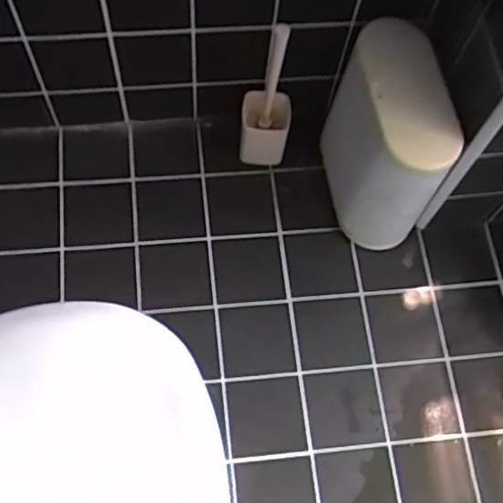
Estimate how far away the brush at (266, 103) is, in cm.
121.1
